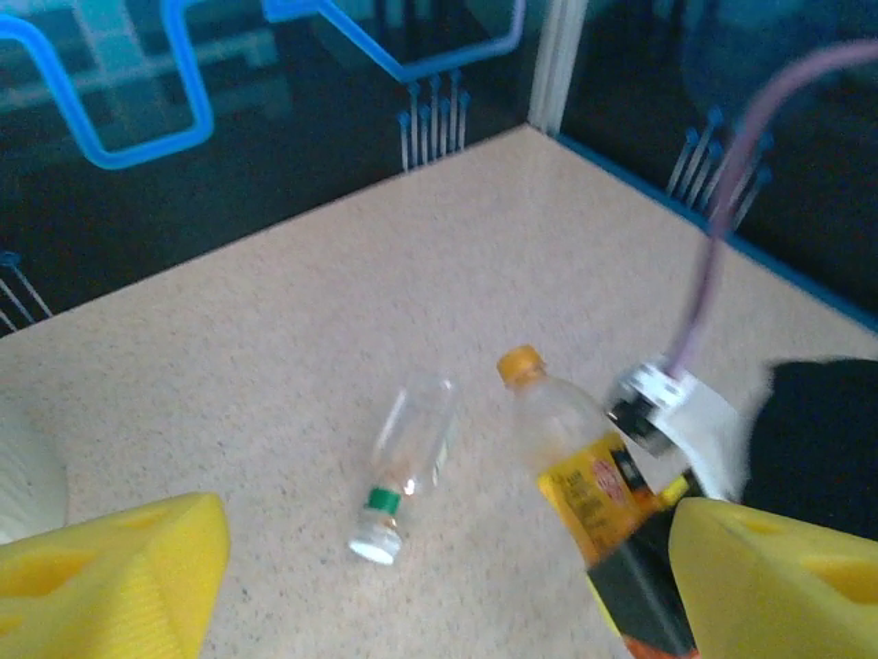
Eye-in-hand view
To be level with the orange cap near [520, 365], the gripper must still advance 24.7 centimeters.
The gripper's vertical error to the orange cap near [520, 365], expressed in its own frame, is 11.5 centimeters down.
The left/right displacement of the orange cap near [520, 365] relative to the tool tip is 5.0 centimeters right.
